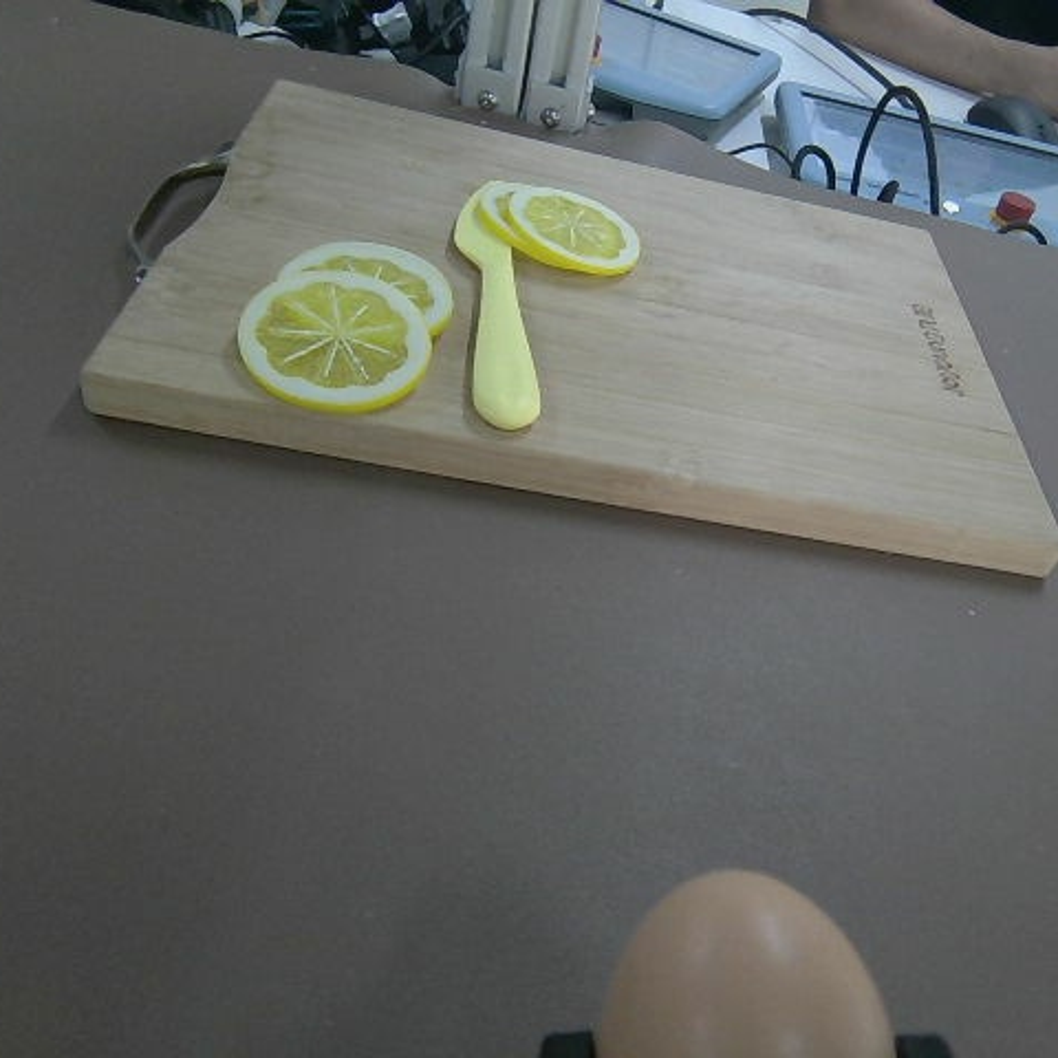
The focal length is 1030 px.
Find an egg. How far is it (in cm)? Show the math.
Pixel: (732, 970)
Endpoints: (618, 964), (862, 964)
Span in the image = 862 - 618 = 244 px
Real span ~ 3.8 cm
Depth = focal length * real span / span in the image = 1030 * 3.8 / 244 = 16.0 cm
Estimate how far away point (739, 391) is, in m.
0.384
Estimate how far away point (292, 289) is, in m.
0.335
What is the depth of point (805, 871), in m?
0.264
